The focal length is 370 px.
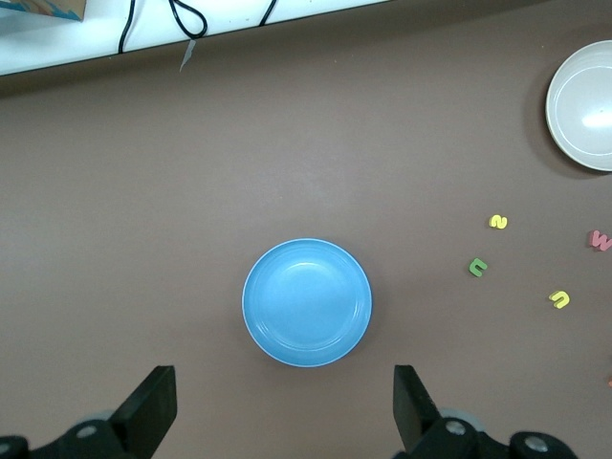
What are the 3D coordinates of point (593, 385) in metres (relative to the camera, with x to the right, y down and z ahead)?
(0.452, 0.242, 0.585)

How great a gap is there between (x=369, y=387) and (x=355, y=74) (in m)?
0.498

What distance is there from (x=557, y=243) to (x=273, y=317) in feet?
1.531

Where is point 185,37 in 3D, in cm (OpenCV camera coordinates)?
(-19.7, -31.5, 59.0)

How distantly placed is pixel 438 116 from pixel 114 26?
0.540 m

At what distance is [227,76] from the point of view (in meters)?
0.585

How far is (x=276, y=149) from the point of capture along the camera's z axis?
58.5 cm

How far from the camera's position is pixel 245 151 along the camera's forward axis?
1.922 feet

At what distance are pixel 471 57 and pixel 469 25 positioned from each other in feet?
0.170

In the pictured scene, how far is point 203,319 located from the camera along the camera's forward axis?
23.16 inches

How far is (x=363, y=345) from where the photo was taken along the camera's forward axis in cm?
58.7

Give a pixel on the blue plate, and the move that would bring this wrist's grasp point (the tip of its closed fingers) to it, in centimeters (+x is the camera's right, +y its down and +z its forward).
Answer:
(306,302), offset (0.6, 4.6, 41.8)

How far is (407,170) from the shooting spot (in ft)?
1.915

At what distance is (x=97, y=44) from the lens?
593 mm

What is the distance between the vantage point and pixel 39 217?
0.589 m
